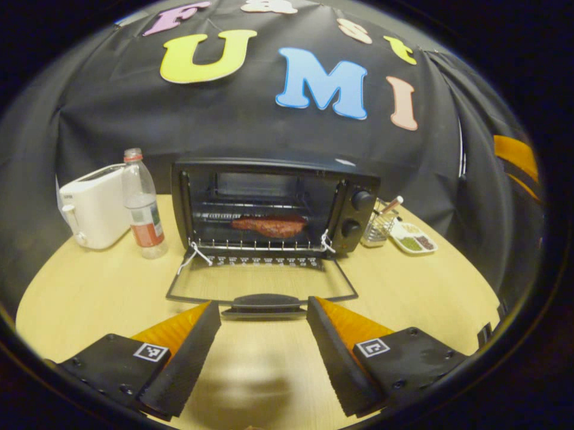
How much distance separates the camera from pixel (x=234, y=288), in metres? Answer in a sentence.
Pixel (x=234, y=288) has a depth from the camera of 0.285 metres.
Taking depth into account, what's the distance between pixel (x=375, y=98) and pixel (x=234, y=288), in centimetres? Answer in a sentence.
Going straight from pixel (x=375, y=98) to pixel (x=234, y=288) covers 86.9 centimetres.
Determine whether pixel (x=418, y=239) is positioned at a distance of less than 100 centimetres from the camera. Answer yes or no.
yes
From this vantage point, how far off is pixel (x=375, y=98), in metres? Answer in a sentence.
The distance from the camera to pixel (x=375, y=98) is 0.577 metres.
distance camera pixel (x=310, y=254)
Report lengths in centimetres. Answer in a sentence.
The distance between the lens and pixel (x=310, y=254) is 36.7 centimetres.
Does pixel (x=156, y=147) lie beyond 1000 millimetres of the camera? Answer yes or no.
no
